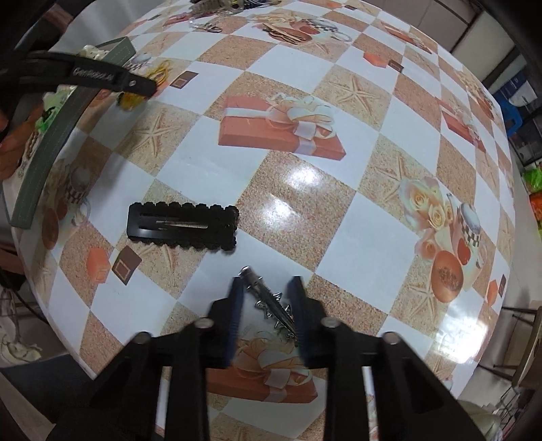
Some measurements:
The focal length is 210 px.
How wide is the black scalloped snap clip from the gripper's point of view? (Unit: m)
0.028
